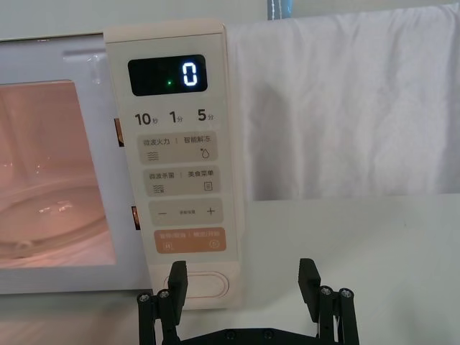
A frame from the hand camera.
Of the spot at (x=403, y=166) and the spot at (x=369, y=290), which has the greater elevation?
the spot at (x=403, y=166)
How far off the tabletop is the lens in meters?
0.222 meters
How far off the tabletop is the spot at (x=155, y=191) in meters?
0.134 meters
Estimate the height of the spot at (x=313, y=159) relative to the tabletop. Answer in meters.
0.044 meters
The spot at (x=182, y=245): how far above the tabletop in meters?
0.084 meters
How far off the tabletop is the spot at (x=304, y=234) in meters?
0.000 meters
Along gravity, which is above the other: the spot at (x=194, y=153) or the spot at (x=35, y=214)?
the spot at (x=194, y=153)
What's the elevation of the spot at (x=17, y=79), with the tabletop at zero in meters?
0.222 meters
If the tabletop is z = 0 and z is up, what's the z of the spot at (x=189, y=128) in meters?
0.182 meters
